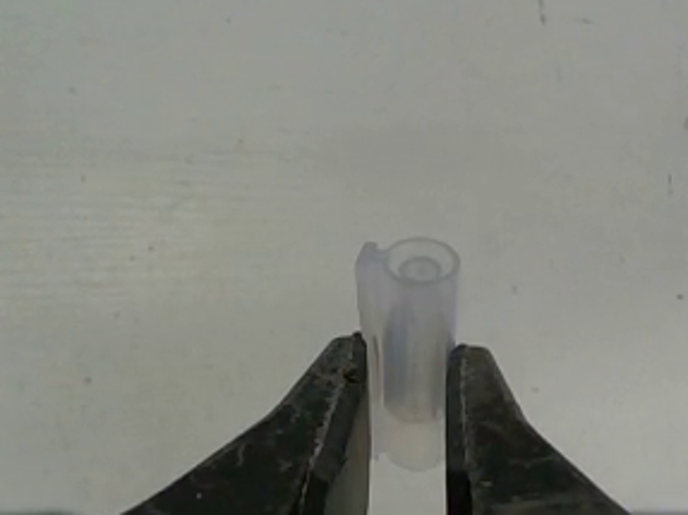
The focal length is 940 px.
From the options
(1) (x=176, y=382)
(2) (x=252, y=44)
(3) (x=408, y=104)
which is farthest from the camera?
(3) (x=408, y=104)

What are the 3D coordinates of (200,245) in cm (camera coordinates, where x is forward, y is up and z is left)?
(40.8, 0.5, 6.0)

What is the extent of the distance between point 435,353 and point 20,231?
10.66 inches

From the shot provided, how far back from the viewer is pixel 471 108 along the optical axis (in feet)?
1.60

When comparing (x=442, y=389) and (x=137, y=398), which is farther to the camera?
(x=137, y=398)

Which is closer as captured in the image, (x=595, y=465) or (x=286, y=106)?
(x=286, y=106)

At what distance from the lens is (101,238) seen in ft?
1.27

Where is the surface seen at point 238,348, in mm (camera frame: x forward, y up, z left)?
(411, -39, 44)

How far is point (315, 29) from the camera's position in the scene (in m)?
0.45

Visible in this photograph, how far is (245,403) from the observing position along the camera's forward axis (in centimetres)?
41.0

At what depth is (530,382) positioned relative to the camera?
1.595 feet

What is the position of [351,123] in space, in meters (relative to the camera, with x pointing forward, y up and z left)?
(0.451, 0.064, -0.004)

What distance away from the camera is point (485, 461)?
9.4 cm

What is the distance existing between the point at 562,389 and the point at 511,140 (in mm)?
136

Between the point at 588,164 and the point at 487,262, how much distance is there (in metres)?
0.09

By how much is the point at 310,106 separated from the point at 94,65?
97 millimetres

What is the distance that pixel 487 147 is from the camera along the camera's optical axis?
48.9 cm

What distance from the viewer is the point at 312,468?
94 mm

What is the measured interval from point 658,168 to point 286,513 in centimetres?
51.3

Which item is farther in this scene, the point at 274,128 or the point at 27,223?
the point at 274,128

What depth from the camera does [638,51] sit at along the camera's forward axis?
0.55 meters

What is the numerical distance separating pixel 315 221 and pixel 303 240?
0.43 inches

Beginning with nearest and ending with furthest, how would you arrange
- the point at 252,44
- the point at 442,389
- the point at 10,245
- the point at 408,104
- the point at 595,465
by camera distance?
the point at 442,389 < the point at 10,245 < the point at 252,44 < the point at 408,104 < the point at 595,465
